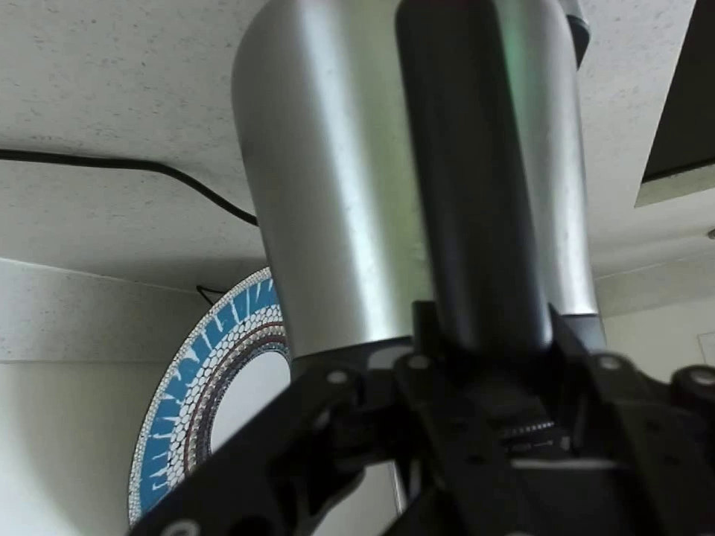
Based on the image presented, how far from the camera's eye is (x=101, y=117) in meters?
0.347

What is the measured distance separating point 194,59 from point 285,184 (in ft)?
0.526

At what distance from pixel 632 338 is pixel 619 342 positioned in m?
0.032

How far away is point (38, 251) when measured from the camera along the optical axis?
54.9 centimetres

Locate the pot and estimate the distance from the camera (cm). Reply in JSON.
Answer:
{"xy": [342, 186], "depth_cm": 17.6}

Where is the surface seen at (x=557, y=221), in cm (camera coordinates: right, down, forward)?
(6.4, -1.5, 17.4)

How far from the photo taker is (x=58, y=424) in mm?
583

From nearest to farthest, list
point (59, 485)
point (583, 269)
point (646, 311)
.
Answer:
point (583, 269) → point (59, 485) → point (646, 311)

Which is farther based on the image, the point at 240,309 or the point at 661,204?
the point at 661,204

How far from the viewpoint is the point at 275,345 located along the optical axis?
0.752m

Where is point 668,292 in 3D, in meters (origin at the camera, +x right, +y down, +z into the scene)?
(0.719, 0.056, 1.239)

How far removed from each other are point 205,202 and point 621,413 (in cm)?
44.8

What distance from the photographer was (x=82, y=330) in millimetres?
622

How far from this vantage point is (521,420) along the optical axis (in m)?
0.137

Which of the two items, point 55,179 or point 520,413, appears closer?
point 520,413

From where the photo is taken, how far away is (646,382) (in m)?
0.121

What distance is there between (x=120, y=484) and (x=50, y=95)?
1.575ft

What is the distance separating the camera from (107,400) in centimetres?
64.4
